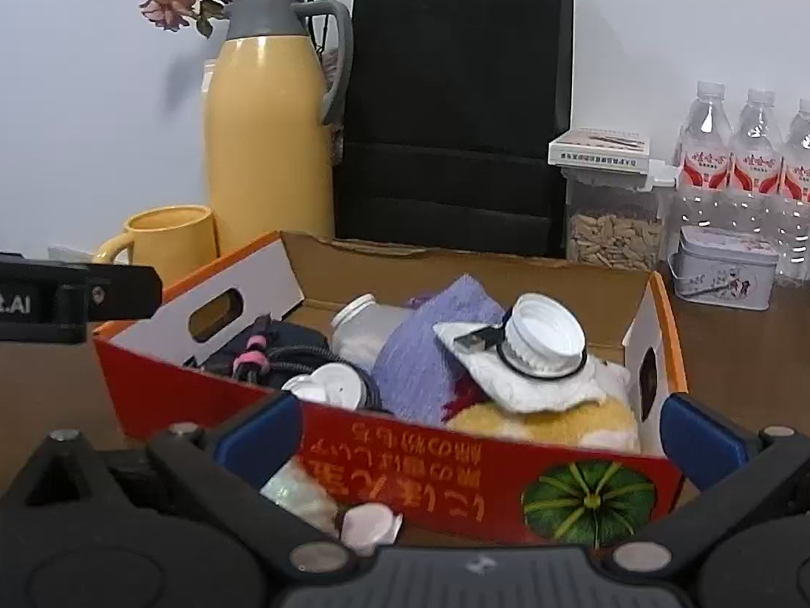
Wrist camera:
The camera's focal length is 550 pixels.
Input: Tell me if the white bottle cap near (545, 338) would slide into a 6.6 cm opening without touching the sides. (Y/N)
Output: Y.
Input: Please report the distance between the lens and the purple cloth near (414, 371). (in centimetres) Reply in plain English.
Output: The purple cloth near (414, 371) lies at roughly 33.2 cm from the camera.
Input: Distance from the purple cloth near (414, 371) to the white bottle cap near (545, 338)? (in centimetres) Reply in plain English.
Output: The vector from the white bottle cap near (545, 338) to the purple cloth near (414, 371) has a length of 10.3 cm.
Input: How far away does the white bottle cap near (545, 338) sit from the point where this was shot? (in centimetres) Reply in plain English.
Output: The z-distance from the camera to the white bottle cap near (545, 338) is 26.6 cm.
